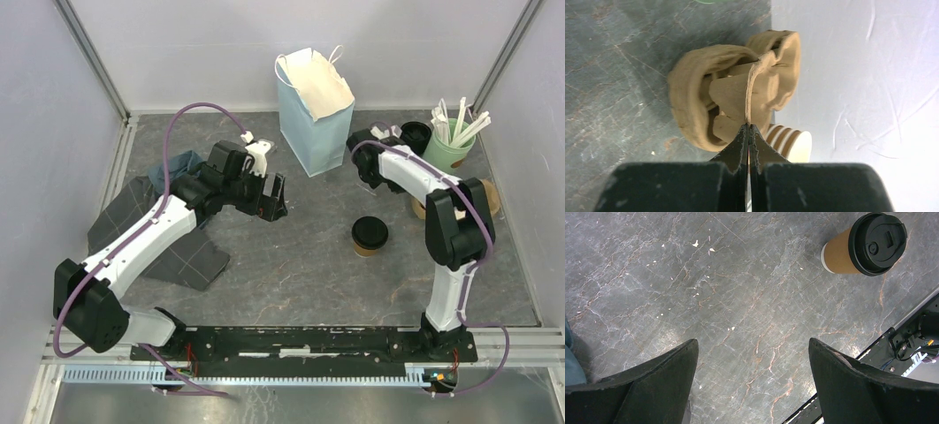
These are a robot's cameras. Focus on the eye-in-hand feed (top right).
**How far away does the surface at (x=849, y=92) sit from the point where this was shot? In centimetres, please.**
From the viewpoint of this photo, the surface at (x=849, y=92) is 37.6 centimetres away.

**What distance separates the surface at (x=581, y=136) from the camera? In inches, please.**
The surface at (x=581, y=136) appears at a camera distance of 6.4 inches.

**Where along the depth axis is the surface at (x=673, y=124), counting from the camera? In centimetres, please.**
The camera is separated from the surface at (x=673, y=124) by 23.3 centimetres.

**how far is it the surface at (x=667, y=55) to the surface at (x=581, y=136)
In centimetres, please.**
From the surface at (x=667, y=55) to the surface at (x=581, y=136) it is 10.8 centimetres.

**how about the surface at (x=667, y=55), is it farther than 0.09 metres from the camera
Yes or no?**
yes

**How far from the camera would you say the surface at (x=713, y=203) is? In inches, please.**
The distance from the camera to the surface at (x=713, y=203) is 1.2 inches.

